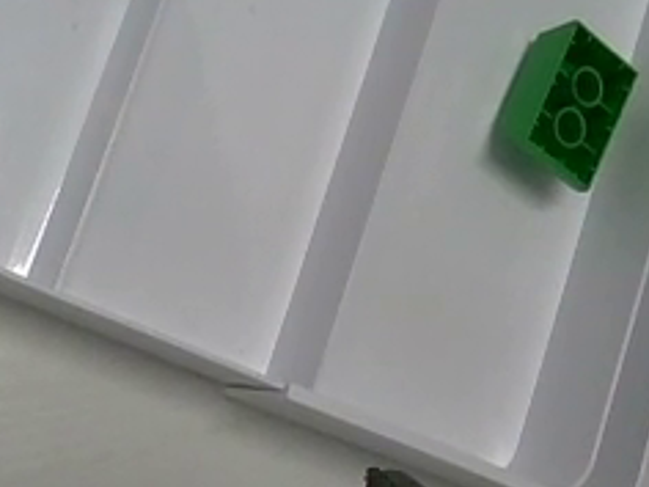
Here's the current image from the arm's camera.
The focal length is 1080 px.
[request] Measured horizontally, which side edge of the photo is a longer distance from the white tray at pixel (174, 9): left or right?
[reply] right
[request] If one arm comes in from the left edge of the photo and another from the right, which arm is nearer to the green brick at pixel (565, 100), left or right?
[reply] right
